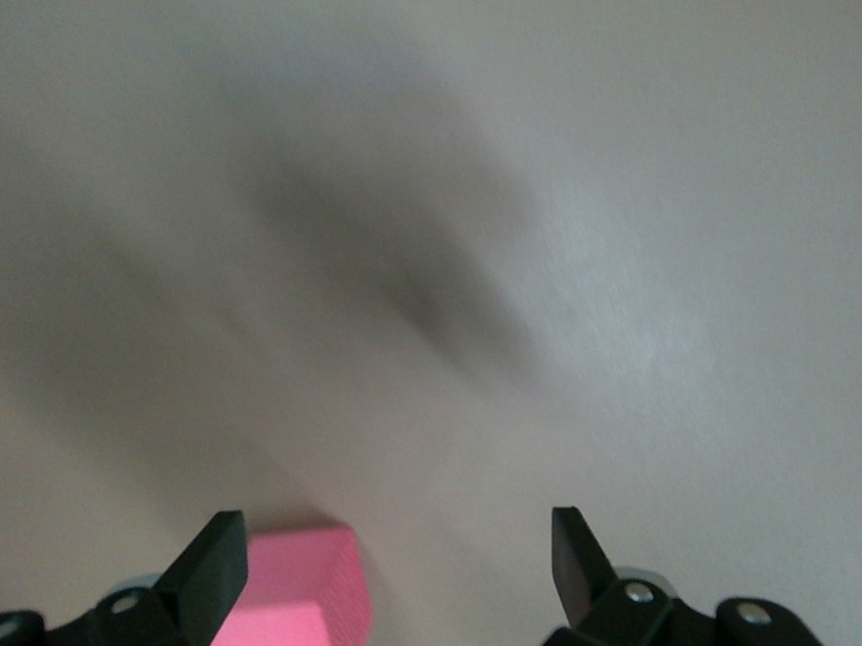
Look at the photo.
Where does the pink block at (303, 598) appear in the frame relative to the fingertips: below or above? In the frame, the pink block at (303, 598) is below the fingertips.
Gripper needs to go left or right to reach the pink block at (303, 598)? Should be left.
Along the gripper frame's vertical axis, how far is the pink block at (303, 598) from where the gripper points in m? 0.077 metres down relative to the gripper axis.
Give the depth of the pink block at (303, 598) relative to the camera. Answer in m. Depth: 0.242 metres.
